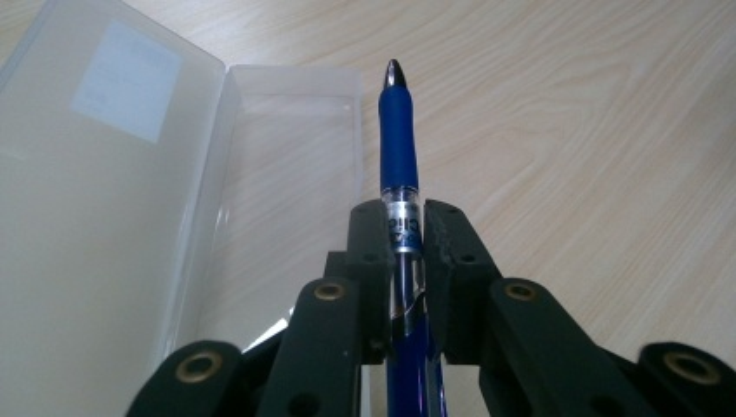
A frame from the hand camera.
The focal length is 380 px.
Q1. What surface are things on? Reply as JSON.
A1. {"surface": "light wood-grain tabletop"}

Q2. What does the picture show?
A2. A black robotic gripper holds a blue pen upright in view, beside an open translucent plastic case on a light wood-grain surface.

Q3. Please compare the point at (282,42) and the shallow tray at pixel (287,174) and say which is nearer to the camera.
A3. The shallow tray at pixel (287,174).

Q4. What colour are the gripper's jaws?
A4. The gripper's jaws are black.

